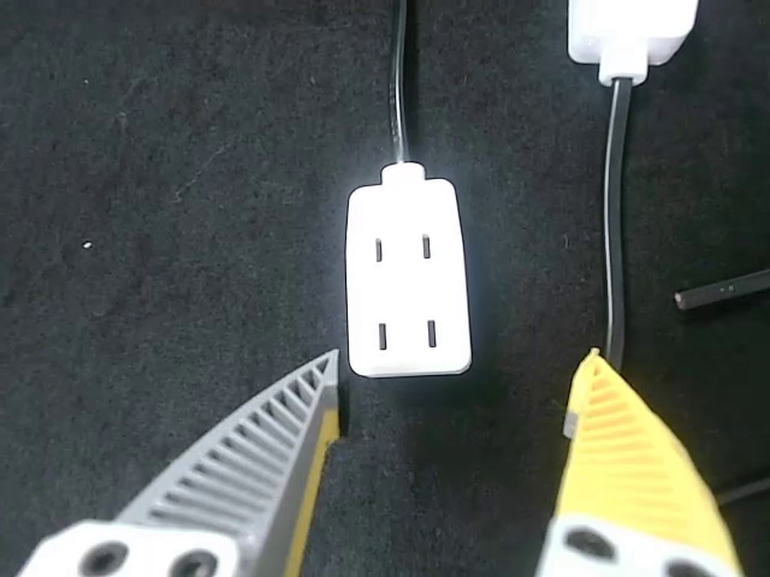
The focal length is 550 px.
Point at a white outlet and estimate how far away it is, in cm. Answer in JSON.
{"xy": [404, 259], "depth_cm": 13.3}
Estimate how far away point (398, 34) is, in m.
0.159
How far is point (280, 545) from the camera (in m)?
0.082
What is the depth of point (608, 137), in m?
0.148
